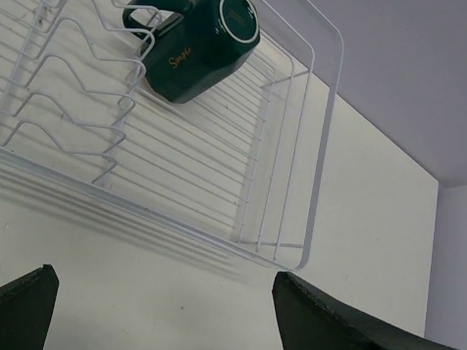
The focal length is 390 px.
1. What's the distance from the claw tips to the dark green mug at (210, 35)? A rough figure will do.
27 centimetres
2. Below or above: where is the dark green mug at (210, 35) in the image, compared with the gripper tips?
above
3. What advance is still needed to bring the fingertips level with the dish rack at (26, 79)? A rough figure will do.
27 centimetres
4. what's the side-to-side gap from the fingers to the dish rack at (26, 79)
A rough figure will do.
left: 15 centimetres
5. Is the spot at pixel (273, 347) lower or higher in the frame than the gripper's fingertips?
lower
